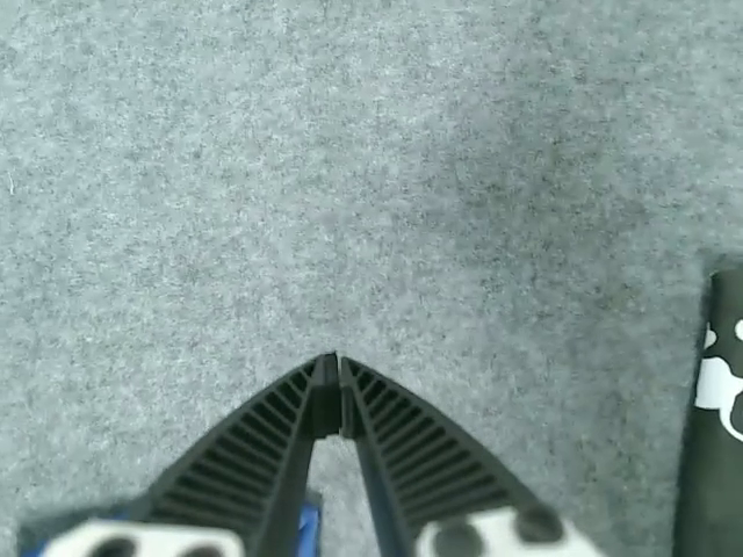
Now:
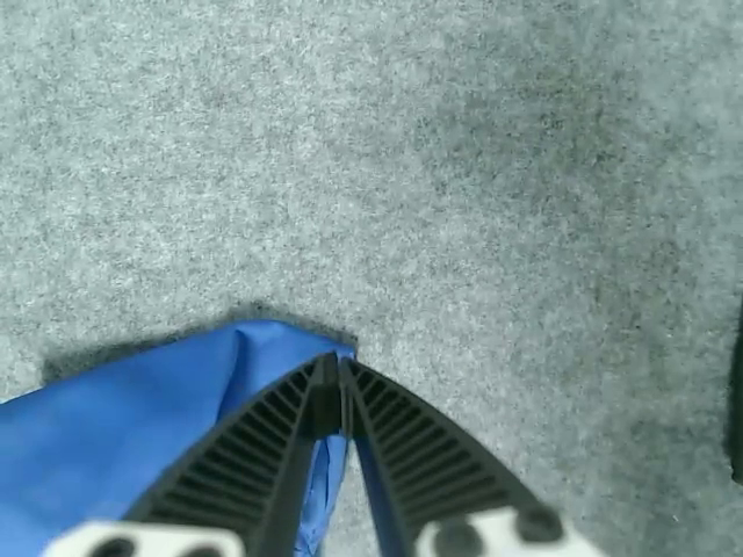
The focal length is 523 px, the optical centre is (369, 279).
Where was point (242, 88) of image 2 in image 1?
[216, 262]
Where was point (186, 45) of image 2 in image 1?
[167, 227]
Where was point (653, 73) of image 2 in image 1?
[582, 238]
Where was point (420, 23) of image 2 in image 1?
[372, 203]
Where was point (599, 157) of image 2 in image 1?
[542, 313]
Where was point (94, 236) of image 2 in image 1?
[75, 400]
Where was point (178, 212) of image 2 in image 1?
[154, 376]
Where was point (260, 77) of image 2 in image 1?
[232, 251]
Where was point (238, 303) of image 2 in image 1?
hidden
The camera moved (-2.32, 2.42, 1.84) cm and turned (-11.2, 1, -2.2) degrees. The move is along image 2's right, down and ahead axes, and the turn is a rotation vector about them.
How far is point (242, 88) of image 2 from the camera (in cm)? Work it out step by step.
Match in image 1: (216, 262)
Lens distortion: small
Without the rotation = (216, 262) rotated by (11.2, -1, 2.2) degrees = (204, 151)
Shift in y = 151 - 88 = 63 px
Pixels from centre = 151 - 279 = -128 px
Depth = (focal length * move down - pixels from centre * move ahead) / shift = (523 * 2.42 - (-128) * 1.84) / 63 = (1265.66 - (-235.52)) / 63 = 1501.18 / 63 = 23.8 cm
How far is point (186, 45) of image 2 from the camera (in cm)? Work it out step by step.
Match in image 1: (167, 227)
Lens distortion: small
Without the rotation = (167, 227) rotated by (11.2, -1, 2.2) degrees = (152, 111)
Shift in y = 111 - 45 = 66 px
Pixels from centre = 111 - 279 = -168 px
Depth = (focal length * move down - pixels from centre * move ahead) / shift = (523 * 2.42 - (-168) * 1.84) / 66 = (1265.66 - (-309.12)) / 66 = 1574.78 / 66 = 23.9 cm
